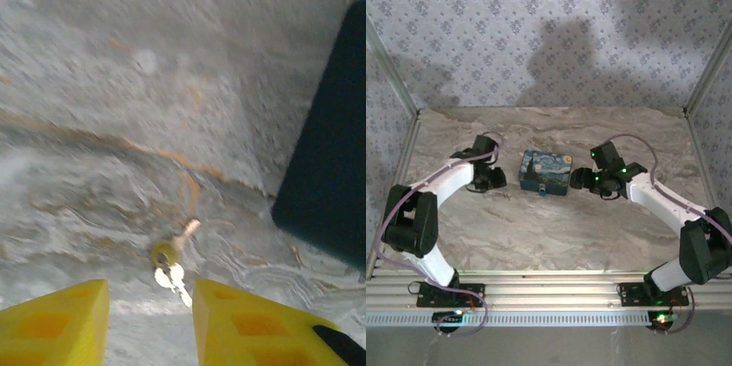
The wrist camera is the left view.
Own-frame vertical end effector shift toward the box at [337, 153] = up
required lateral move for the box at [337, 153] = right
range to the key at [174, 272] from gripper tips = 61 mm
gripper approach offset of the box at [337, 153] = 53 mm
